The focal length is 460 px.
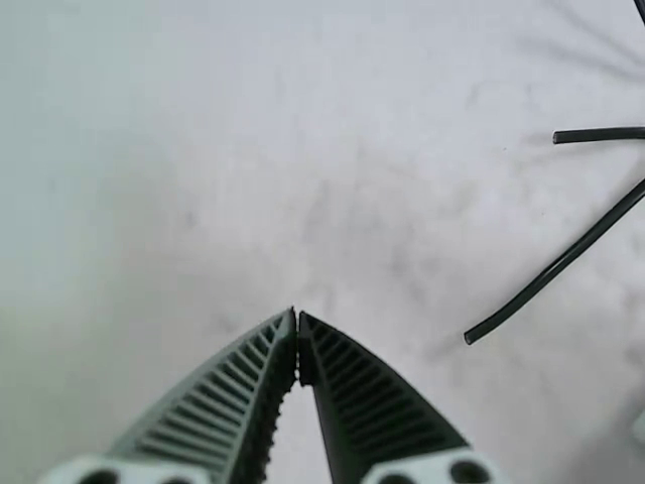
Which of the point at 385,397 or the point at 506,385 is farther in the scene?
the point at 506,385

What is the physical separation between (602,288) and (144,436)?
156mm

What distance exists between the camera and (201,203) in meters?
0.187

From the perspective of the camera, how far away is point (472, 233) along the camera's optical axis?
172 mm

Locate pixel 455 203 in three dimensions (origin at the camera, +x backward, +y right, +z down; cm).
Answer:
(-17.5, 5.5, -1.3)

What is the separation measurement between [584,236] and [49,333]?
207 mm

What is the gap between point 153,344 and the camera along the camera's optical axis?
17.6 cm

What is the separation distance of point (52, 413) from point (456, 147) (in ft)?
0.611

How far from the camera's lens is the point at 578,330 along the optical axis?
161mm

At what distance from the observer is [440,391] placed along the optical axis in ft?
0.530

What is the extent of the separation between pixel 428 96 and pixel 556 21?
6.0 centimetres

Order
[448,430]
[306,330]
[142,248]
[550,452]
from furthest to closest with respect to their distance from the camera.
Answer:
[142,248] > [550,452] > [306,330] > [448,430]

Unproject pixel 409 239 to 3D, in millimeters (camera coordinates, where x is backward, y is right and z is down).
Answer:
(-174, 37, 1)

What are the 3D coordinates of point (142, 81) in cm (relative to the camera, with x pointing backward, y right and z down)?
(-20.3, -7.5, -6.8)

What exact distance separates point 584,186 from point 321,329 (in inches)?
4.67

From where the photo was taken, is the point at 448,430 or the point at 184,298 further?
the point at 184,298

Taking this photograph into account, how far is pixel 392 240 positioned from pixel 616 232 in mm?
80

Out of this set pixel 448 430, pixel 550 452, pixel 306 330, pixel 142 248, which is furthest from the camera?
pixel 142 248

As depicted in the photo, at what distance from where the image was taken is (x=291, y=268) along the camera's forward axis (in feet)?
0.580

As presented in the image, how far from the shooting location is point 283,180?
18.5cm

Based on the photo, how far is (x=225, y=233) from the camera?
0.601 ft

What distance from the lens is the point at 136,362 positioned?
0.175m

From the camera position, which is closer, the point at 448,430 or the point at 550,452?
the point at 448,430
